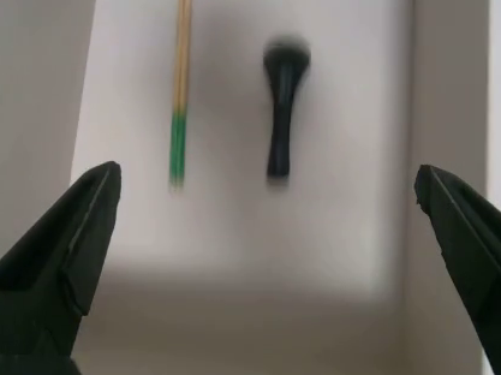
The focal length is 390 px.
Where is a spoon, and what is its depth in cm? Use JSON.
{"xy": [281, 107], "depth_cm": 38.9}
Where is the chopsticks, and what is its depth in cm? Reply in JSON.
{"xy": [179, 83], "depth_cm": 40.5}
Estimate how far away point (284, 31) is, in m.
0.407
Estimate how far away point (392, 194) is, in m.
0.385
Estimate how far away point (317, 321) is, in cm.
37.4
